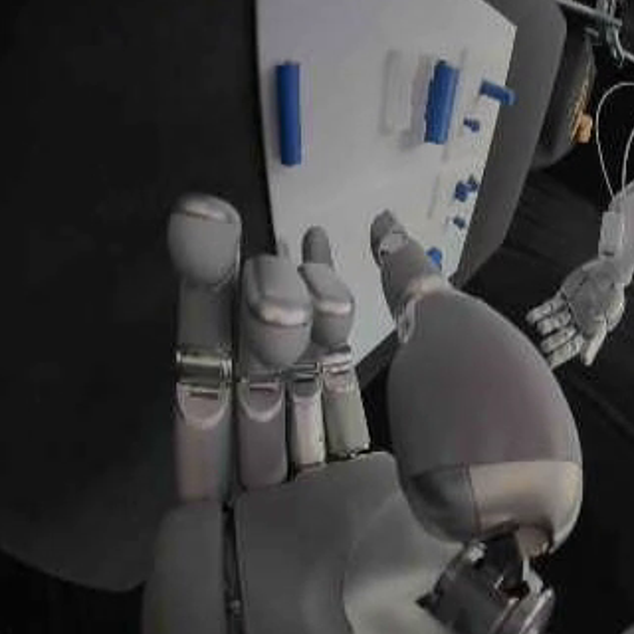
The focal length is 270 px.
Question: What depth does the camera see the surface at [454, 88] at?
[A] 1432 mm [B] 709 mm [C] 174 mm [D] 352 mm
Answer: C

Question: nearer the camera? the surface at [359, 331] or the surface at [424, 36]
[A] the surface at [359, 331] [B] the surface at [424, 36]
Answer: B

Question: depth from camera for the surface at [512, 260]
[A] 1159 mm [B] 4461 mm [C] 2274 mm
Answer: A

